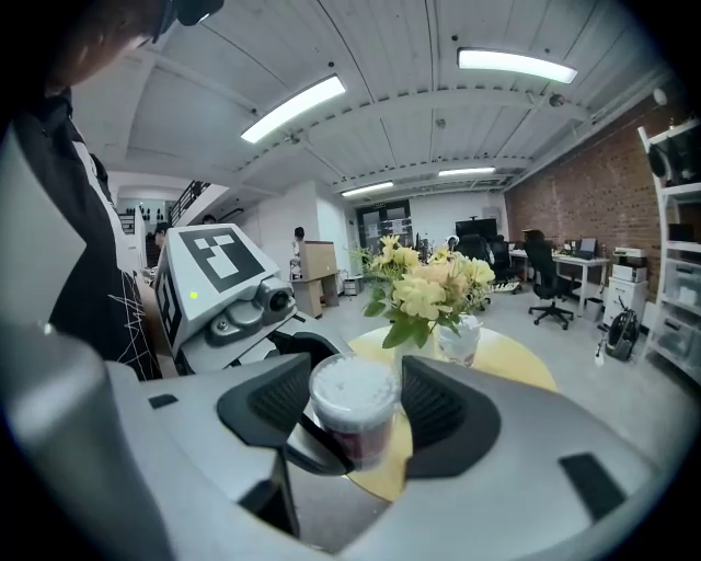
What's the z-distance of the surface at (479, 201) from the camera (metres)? 3.852 metres
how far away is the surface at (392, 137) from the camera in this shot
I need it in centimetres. 219.6 centimetres
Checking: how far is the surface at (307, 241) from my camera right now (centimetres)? 247.4 centimetres
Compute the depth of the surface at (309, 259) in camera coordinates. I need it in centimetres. 249.7 centimetres
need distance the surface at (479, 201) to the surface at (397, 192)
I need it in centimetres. 242.1 centimetres
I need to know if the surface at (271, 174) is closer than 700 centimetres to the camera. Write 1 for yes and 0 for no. 1
